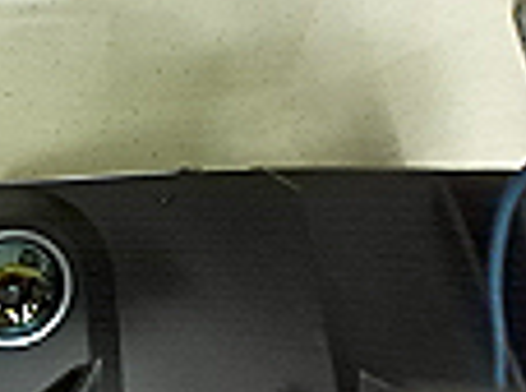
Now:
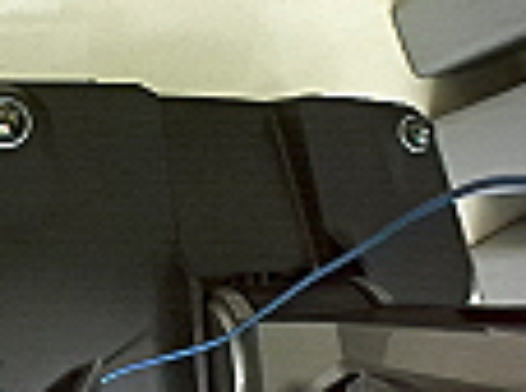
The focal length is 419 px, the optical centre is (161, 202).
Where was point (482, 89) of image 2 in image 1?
out of view
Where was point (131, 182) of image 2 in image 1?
[273, 391]
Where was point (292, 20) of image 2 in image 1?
[396, 26]
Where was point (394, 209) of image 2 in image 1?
out of view
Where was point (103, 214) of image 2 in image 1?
out of view
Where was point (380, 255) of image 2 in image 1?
out of view
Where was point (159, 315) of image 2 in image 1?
out of view
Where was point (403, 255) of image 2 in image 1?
out of view
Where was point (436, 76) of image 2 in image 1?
out of view
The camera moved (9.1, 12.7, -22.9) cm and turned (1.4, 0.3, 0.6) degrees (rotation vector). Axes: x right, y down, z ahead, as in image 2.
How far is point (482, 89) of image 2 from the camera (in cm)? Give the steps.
Match in image 1: out of view, so can't triangulate
Depth ≈ 106.8 cm
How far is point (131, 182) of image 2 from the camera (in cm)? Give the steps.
Match in image 1: (273, 391)
Lens distortion: small
Corrected for the turn = (273, 391) rotated by (-1.4, -0.3, -0.6) degrees = (274, 402)
Parallax in y = 402 − 182 = 220 px
Pixels from centre = 402 − 202 = 200 px
Depth = (focal length × move down − pixels from centre × move ahead) ÷ parallax = (419 × 12.7 − 200 × (-22.9)) ÷ 220 = (5321.3 − (-4580)) ÷ 220 = 9901.3 ÷ 220 = 45.0 cm
